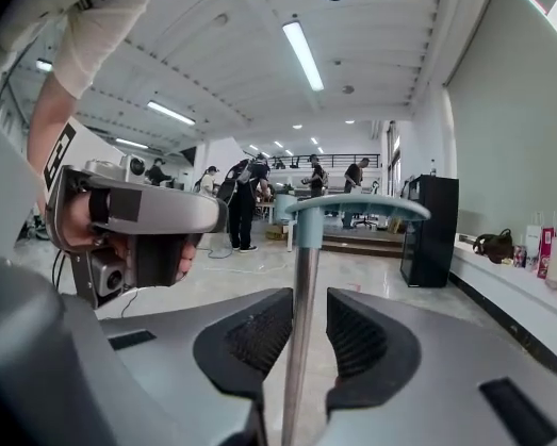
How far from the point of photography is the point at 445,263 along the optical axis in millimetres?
1095

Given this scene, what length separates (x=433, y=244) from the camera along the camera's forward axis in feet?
3.771

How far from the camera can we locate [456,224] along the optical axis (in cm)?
101.8

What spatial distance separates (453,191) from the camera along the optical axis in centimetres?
100.2

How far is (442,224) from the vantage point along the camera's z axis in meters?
1.091

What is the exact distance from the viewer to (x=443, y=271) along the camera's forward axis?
110.9 centimetres

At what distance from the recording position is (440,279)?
44.37 inches

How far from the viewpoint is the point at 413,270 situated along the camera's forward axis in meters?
1.262

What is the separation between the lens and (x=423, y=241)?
1.201 meters

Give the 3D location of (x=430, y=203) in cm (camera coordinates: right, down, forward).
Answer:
(145.6, -16.1, 113.3)
